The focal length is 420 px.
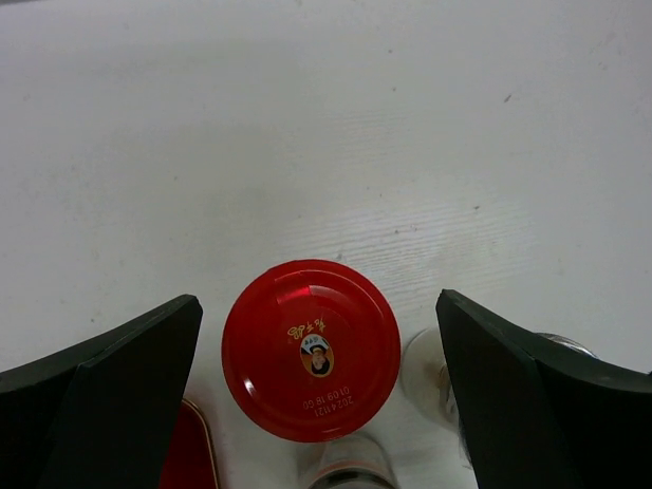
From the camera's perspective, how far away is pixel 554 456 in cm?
7.1

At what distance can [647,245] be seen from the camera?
0.963ft

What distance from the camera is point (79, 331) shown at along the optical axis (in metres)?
0.282

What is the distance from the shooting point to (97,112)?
31.0 centimetres

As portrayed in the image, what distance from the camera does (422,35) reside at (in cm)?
32.4

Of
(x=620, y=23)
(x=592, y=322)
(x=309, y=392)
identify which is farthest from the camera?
(x=620, y=23)

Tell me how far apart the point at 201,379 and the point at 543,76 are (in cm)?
33.7

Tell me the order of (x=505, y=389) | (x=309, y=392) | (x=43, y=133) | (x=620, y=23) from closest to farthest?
(x=505, y=389) < (x=309, y=392) < (x=43, y=133) < (x=620, y=23)

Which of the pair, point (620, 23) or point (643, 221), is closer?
point (643, 221)

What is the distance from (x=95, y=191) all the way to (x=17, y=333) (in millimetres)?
109

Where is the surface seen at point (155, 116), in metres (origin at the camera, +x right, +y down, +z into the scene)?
(-0.127, -0.095, 0.310)

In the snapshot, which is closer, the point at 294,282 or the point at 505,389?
the point at 505,389

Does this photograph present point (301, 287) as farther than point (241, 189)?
No

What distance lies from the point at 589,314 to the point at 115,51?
39.9cm

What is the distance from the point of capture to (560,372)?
0.074m

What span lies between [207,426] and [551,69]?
363mm

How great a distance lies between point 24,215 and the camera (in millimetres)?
296

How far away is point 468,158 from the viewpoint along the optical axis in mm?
305

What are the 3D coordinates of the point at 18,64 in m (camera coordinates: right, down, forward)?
(-0.234, -0.137, 0.317)

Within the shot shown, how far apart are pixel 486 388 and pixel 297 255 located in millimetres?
201

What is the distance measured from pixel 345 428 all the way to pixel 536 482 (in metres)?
0.079

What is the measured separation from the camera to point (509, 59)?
12.62 inches

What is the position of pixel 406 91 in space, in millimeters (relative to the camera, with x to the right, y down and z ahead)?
(61, -116, 315)
